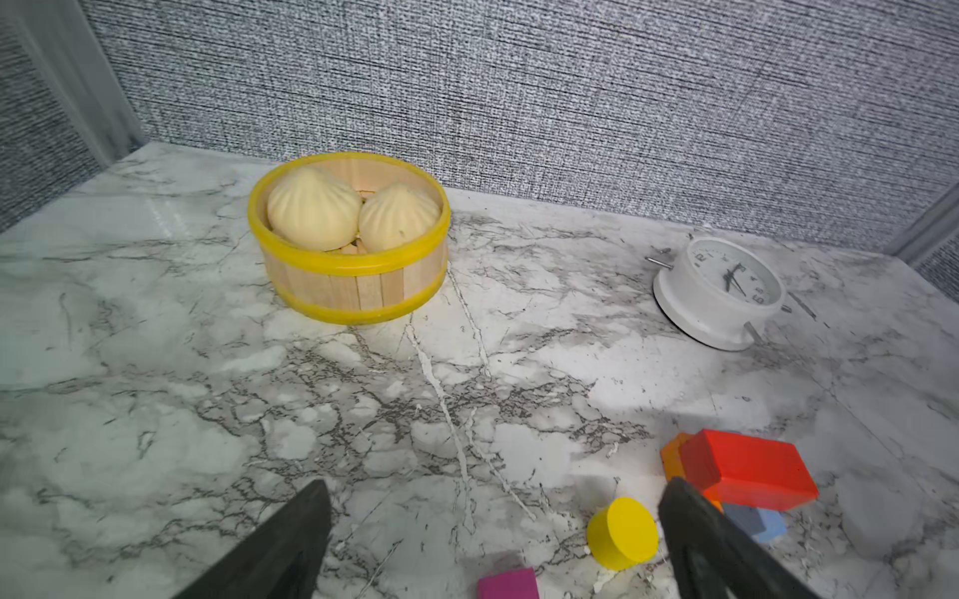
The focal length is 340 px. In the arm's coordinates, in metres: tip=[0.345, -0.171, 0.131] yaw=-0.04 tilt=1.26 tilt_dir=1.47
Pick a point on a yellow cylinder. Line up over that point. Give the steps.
Yellow cylinder: at (622, 534)
Where the gripper would land: (448, 582)
Gap right in the image ≈ 0.091 m
Gap up in the image ≈ 0.017 m
Image right, in the arm's axes = (cos(yaw), sin(yaw)) = (cos(-0.04), sin(-0.04)) = (0.999, -0.040)
Image up, in the arm's axes = (-sin(yaw), cos(yaw)) = (0.040, 0.999)
Move = gap right · image right + gap up · image up = 0.091 · (0.999, -0.040) + 0.017 · (0.040, 0.999) = (0.092, 0.013) m
Goal = tip + move = (0.345, -0.171) + (0.092, 0.013) = (0.437, -0.158) m
Distance to move = √(0.092² + 0.013²) = 0.093 m
Lined up already (within 0.02 m)? 0.093 ≥ 0.02, so no
